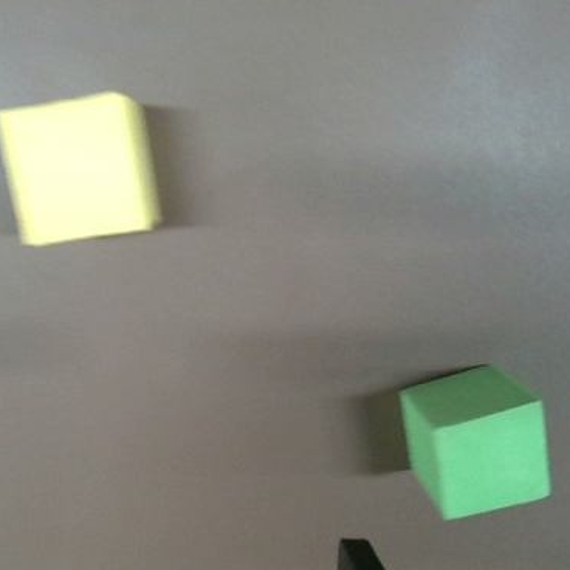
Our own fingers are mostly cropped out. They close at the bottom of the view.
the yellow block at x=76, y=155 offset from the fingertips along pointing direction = 13.0 cm
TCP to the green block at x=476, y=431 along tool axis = 15.7 cm
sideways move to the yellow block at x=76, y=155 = 4.8 cm to the left
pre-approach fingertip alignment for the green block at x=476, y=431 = 15.8 cm to the right; 0.0 cm up
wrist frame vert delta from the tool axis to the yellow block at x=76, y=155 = 13.9 cm up
